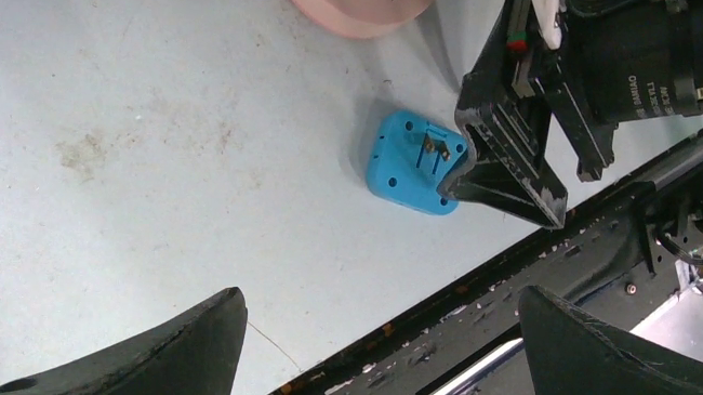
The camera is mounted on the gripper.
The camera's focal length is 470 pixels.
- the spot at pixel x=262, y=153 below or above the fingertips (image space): Above.
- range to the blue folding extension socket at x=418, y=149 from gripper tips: 16.0 cm.
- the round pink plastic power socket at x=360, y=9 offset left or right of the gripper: 1.2 cm left.
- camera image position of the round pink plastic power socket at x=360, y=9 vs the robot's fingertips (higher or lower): Higher.
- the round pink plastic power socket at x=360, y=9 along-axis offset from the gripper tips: 17.2 cm.
